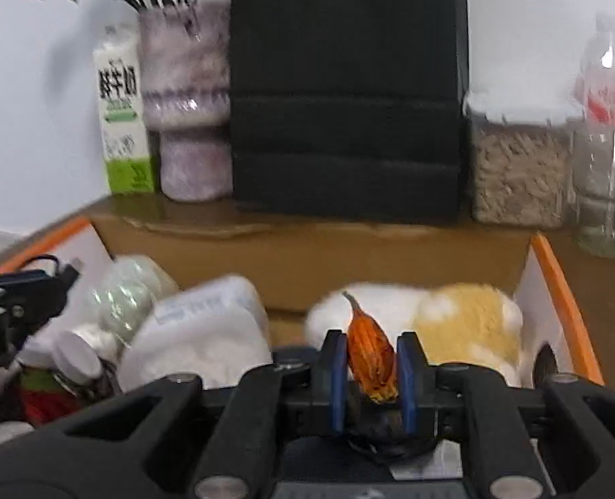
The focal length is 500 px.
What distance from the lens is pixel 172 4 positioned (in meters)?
0.534

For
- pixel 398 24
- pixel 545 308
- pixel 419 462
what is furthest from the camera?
pixel 398 24

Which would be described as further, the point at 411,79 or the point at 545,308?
the point at 411,79

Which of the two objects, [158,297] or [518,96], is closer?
[158,297]

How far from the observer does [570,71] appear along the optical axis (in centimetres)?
48.9

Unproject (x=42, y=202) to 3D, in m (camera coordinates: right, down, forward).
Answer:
(-0.548, -0.089, 0.928)

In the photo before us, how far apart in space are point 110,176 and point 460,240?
53.6cm

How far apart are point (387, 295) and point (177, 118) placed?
15.68 inches

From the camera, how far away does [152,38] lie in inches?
21.23

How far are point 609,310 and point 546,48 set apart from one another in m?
0.328

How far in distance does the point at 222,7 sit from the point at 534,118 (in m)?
0.370

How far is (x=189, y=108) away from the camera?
1.846ft

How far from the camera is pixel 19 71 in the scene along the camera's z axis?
828 millimetres

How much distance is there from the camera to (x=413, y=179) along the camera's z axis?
49.3 cm

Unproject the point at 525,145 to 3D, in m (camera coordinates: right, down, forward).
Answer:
(0.208, -0.100, 0.443)

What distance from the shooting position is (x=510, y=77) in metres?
0.520

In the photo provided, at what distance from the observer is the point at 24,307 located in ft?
0.668

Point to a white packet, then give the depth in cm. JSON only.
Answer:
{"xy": [202, 331], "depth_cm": 21.7}
